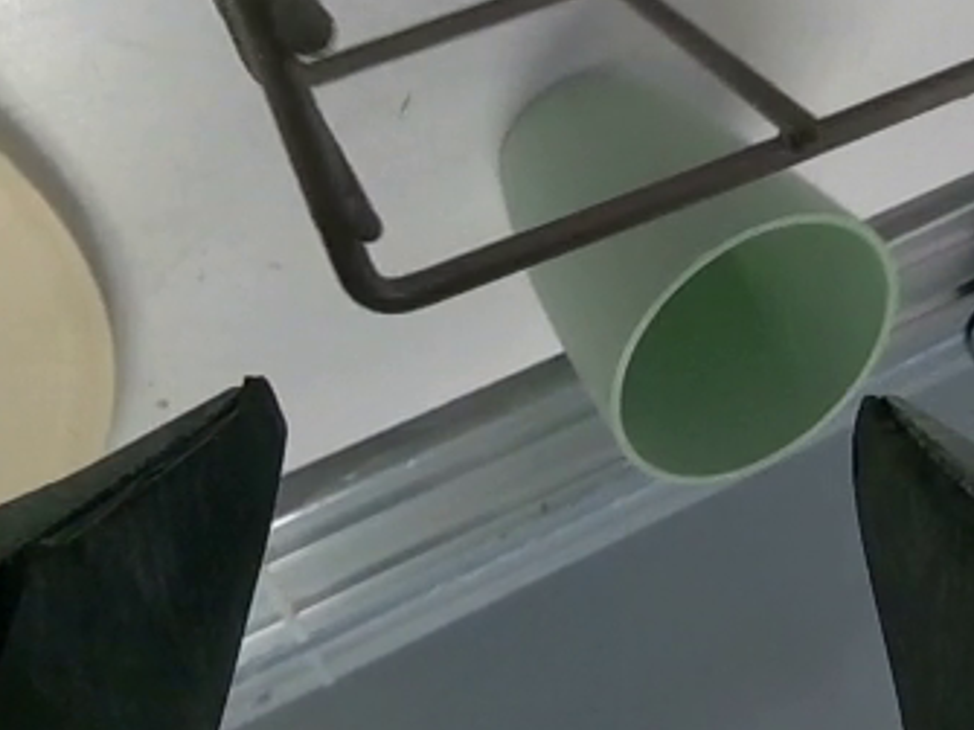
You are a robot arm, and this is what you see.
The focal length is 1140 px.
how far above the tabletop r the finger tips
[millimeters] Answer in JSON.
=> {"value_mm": 173}
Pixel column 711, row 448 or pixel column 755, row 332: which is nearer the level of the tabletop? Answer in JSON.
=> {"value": "pixel column 755, row 332"}
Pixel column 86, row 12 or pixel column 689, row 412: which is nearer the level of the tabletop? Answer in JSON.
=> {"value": "pixel column 86, row 12"}
